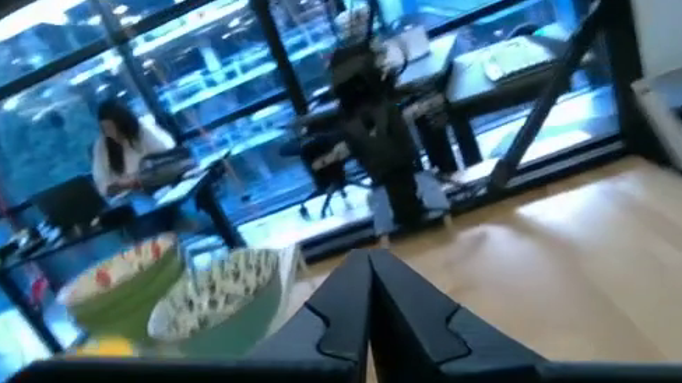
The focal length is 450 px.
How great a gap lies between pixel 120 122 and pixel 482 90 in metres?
2.15

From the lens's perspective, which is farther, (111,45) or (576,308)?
(111,45)

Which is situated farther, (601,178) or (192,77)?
(192,77)

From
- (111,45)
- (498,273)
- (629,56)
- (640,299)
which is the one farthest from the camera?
(111,45)

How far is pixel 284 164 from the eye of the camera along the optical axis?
326.2 cm

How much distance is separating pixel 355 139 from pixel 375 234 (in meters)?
0.25

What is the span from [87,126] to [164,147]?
1016 mm

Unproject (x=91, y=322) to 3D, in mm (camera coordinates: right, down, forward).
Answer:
(-220, 115, 389)

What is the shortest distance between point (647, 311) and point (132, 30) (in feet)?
10.60

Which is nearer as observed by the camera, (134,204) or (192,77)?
(134,204)

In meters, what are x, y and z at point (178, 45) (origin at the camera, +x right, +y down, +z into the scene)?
(-1.094, -0.980, 2.987)

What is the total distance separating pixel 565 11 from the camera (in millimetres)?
3004

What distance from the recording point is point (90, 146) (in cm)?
315.9

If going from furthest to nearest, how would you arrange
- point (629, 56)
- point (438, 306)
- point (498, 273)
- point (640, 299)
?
1. point (629, 56)
2. point (498, 273)
3. point (640, 299)
4. point (438, 306)

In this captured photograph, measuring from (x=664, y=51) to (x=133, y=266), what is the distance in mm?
3129

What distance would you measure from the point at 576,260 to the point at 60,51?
133.68 inches

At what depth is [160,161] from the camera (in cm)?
228.6

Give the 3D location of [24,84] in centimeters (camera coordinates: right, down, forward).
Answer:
(-217.3, -73.4, 300.5)

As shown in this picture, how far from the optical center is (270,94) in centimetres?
312.1

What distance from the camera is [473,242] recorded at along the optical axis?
0.65 m

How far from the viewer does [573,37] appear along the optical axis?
65.8 cm

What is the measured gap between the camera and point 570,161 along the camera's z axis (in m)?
0.72

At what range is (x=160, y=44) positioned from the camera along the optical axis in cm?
297.6
